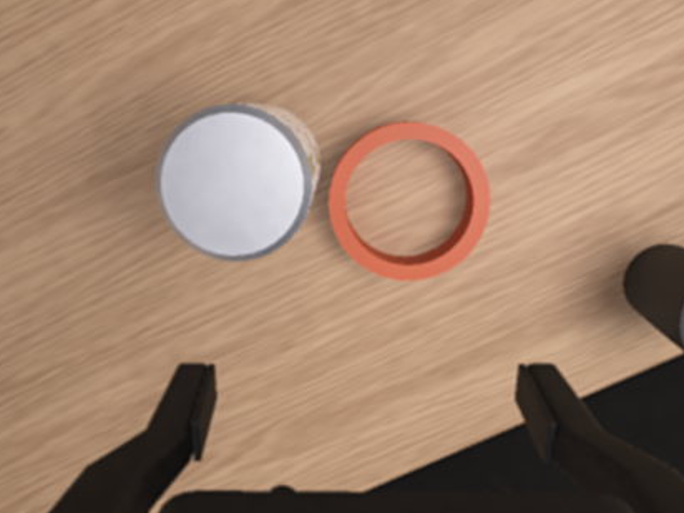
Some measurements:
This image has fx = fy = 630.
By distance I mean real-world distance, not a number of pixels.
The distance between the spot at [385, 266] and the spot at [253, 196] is 12.2 cm.
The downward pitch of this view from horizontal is 76°.
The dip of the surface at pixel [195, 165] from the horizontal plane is 0°.
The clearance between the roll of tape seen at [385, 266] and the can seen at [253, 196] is 0.8 cm.
